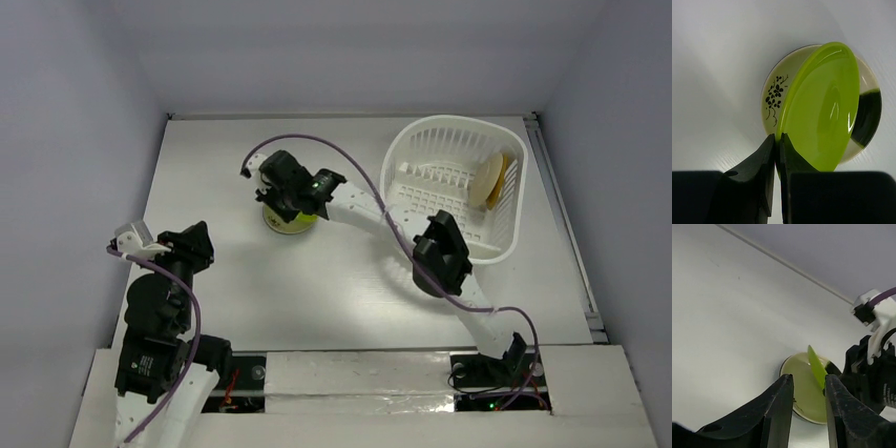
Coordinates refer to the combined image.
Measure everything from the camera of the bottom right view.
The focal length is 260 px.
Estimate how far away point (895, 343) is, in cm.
77.2
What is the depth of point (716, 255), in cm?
56.5
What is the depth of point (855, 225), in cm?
62.1
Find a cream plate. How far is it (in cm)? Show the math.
Location: (803, 397)
Edges: (791, 356), (816, 422)
Size in the image = √((816 - 791)² + (422 - 356)²) = 71 px
Actual size ≈ 13.1 cm
Distance = focal length · actual size / size in the image = 260 · 13.1 / 71 = 48.0 cm
